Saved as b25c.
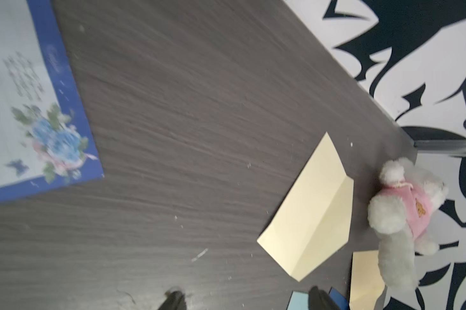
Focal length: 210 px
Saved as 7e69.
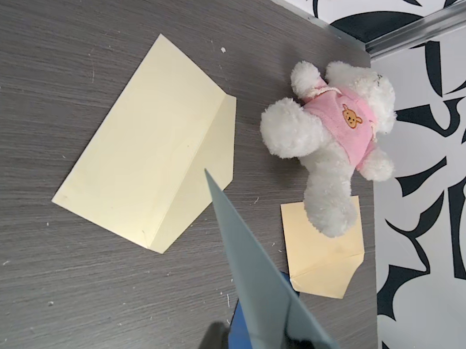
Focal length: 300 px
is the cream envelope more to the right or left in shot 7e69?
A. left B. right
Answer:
A
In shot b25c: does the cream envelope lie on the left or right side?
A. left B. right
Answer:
B
